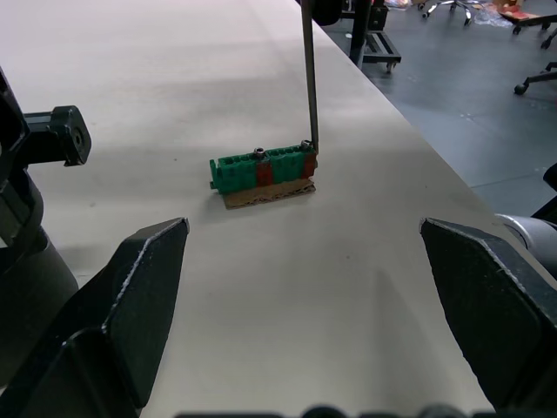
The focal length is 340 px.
depth reading for point (x=392, y=367) = 10.2 cm
point (x=416, y=149) z-depth = 19.3 cm
distance from camera to point (x=440, y=188) = 16.7 cm
